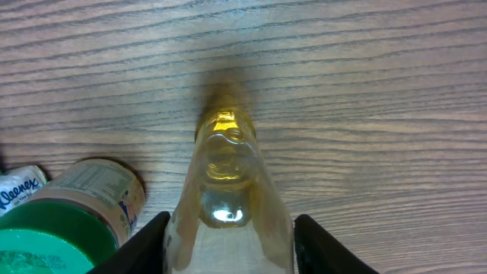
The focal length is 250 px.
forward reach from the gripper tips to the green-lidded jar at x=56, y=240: 0.5in
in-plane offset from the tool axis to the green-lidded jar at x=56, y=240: left by 3.4in, down by 0.9in
